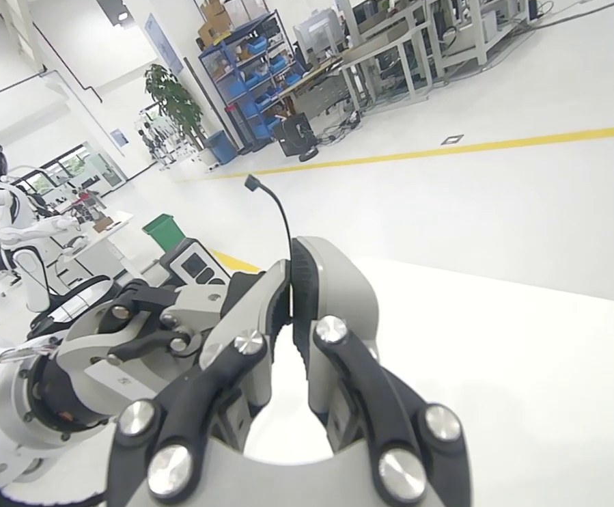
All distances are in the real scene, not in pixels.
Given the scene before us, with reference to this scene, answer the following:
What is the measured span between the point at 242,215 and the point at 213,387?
9.925 feet

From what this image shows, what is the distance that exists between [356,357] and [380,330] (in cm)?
36.6

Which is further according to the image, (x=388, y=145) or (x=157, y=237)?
(x=388, y=145)

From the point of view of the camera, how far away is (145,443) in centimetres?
6.1

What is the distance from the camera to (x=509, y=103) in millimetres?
2336

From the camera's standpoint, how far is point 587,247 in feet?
3.890

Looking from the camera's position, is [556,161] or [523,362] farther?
[556,161]

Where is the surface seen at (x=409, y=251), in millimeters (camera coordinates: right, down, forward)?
(519, -7, 1590)

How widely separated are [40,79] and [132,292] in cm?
783.1

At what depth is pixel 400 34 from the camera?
3298 mm

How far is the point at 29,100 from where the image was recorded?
5301 millimetres

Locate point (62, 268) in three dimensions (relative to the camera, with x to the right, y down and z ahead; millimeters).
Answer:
(-2119, 129, 2497)

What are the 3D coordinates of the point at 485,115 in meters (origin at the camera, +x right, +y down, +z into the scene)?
(1.326, -1.033, 2.374)

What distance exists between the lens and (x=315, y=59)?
3.794 m

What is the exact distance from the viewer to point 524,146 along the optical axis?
72.96 inches

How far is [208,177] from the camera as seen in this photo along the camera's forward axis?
5021 mm

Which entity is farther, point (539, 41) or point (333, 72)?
point (333, 72)

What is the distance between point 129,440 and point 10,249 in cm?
280.5

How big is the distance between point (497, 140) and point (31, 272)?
335.1 cm

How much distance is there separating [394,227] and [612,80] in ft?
5.252

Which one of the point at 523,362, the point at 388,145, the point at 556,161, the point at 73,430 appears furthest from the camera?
the point at 388,145

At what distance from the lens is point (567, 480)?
24.1 cm

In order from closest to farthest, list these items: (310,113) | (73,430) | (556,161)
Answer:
(73,430), (556,161), (310,113)
